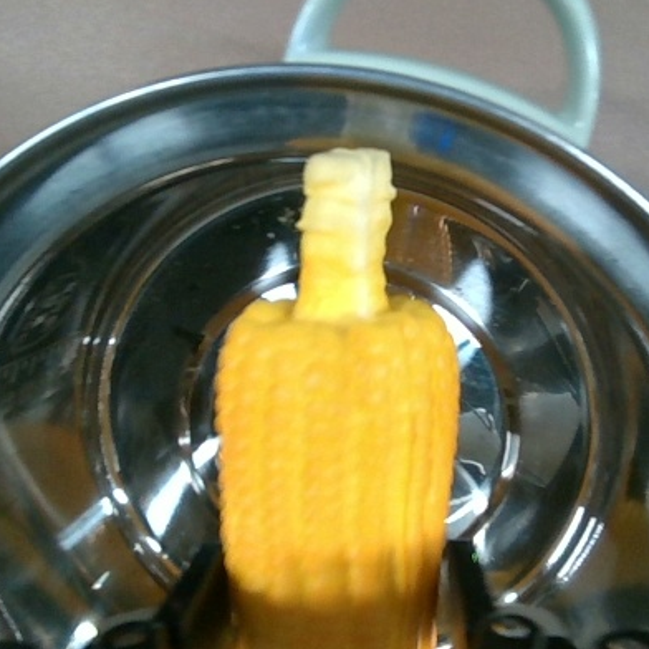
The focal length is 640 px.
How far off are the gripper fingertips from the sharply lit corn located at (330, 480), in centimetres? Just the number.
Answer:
3.8
